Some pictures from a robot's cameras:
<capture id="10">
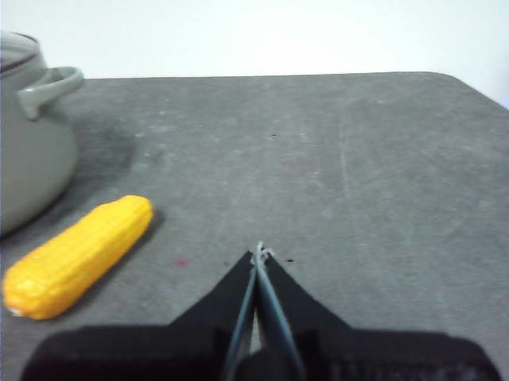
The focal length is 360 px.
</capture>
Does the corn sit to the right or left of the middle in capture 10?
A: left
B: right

A: left

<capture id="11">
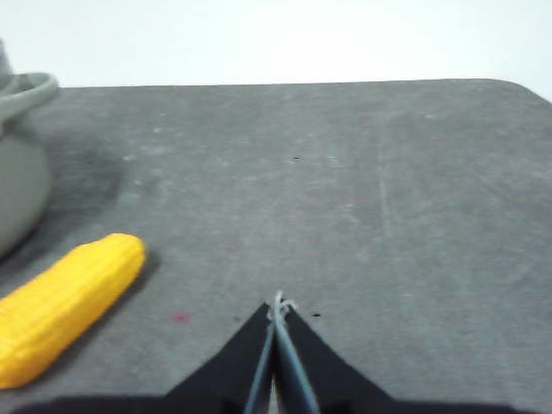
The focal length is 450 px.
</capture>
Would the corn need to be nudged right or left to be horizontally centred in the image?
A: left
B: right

B: right

